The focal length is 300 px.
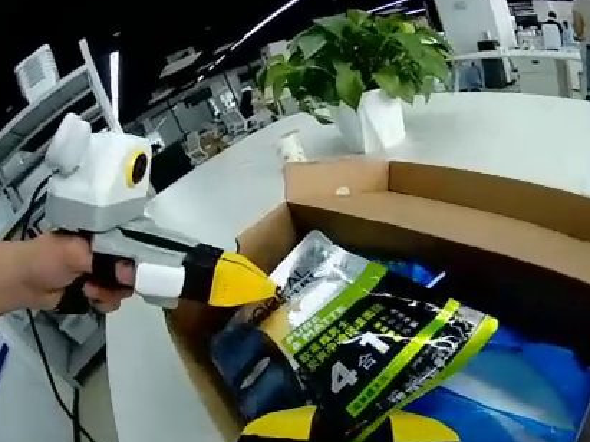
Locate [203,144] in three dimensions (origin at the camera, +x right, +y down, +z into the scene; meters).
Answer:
(-1.669, -1.400, 5.178)

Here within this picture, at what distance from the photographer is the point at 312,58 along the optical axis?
501 millimetres

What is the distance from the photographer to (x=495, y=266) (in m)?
0.13

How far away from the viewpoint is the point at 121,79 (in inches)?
178.42

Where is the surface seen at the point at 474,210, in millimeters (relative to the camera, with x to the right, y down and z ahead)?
(176, -16, 263)

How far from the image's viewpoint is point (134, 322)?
42.9 centimetres

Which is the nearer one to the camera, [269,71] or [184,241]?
[184,241]

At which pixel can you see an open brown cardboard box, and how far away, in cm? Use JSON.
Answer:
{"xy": [497, 193], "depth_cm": 24.9}

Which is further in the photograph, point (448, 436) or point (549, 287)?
point (549, 287)

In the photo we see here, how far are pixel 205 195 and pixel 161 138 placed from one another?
5.98m

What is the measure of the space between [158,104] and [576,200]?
22.767ft

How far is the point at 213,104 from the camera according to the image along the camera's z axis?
618.8 centimetres

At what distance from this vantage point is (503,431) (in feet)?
0.26

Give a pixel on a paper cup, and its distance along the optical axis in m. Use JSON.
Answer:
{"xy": [293, 145], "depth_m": 0.673}

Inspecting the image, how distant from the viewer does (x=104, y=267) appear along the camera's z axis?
17.2 centimetres

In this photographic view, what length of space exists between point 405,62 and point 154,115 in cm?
656.7

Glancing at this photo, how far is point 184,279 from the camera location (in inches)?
7.01

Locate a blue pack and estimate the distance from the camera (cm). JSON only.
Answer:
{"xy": [511, 393], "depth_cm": 9.2}

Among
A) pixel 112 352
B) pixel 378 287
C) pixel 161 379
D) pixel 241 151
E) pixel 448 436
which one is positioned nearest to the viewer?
pixel 448 436

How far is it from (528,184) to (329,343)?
236mm

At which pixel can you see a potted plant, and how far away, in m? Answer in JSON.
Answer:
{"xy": [361, 71], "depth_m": 0.485}
